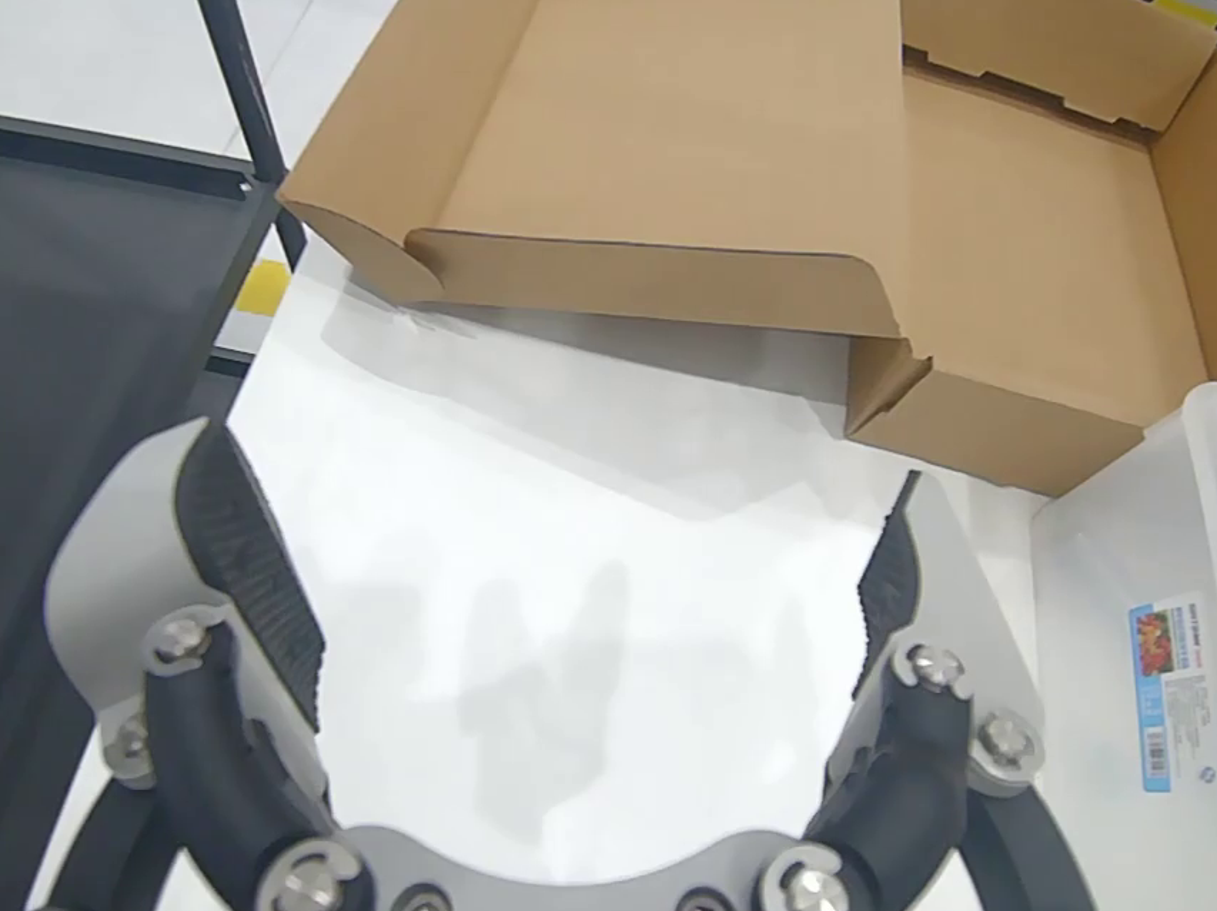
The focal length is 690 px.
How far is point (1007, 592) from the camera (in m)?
0.278
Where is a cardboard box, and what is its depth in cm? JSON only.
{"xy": [628, 94], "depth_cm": 34.5}
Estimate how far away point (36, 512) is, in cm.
42.9
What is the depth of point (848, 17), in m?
0.337
